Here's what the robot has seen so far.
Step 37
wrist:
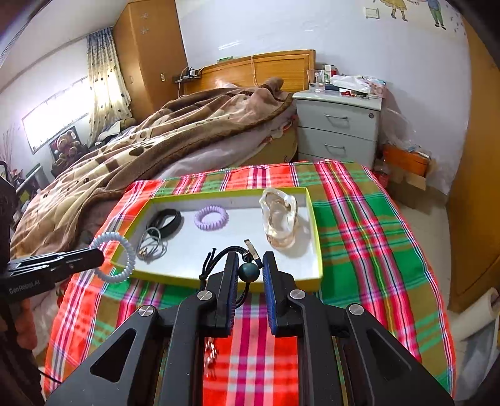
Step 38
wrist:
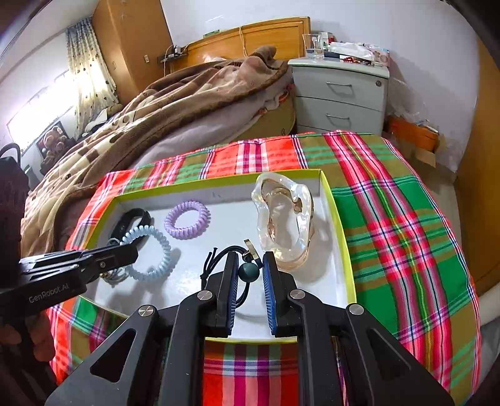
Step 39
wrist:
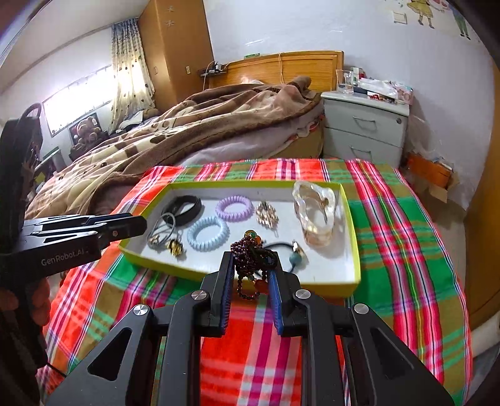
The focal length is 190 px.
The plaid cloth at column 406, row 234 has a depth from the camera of 18.8 cm.
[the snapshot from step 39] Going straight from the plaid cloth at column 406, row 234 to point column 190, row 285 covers 27.5 cm.
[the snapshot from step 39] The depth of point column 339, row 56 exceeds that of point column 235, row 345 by 63.9 cm.
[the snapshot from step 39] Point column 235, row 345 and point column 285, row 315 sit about 10.8 cm from each other.
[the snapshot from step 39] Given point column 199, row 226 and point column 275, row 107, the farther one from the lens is point column 275, row 107.
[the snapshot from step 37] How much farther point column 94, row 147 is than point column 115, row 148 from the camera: 60.3 cm.
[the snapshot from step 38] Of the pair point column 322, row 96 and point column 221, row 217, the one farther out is point column 322, row 96.
